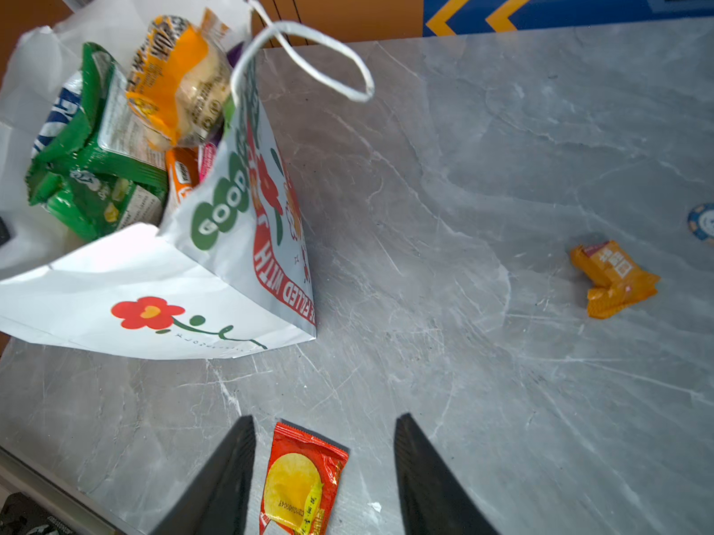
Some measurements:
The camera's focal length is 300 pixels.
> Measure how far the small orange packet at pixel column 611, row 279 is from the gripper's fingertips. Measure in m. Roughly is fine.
0.32 meters
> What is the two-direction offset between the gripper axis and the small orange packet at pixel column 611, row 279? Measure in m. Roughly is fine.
0.27 meters to the right and 0.05 meters down
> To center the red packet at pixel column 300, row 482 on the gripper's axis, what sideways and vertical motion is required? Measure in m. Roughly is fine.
0.02 meters to the left and 0.24 meters down
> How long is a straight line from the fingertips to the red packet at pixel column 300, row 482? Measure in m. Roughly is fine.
0.27 meters
